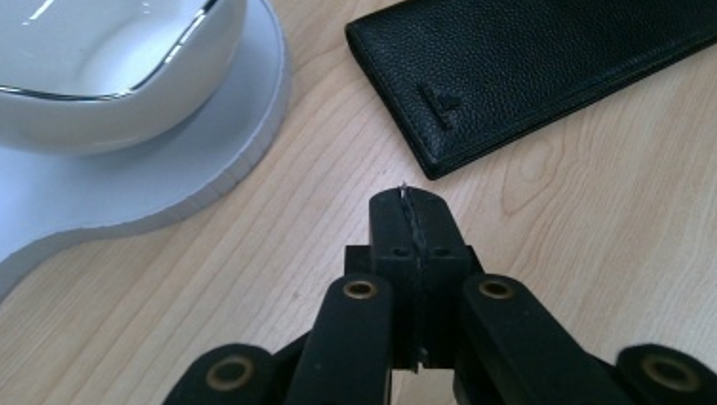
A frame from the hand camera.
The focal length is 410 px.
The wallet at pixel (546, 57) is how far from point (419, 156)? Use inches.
3.2
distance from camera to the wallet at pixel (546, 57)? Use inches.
7.8
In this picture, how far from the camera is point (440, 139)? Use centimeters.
18.6
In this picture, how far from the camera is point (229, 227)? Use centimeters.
19.3
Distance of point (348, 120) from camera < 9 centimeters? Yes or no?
no
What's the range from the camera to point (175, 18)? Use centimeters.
21.7
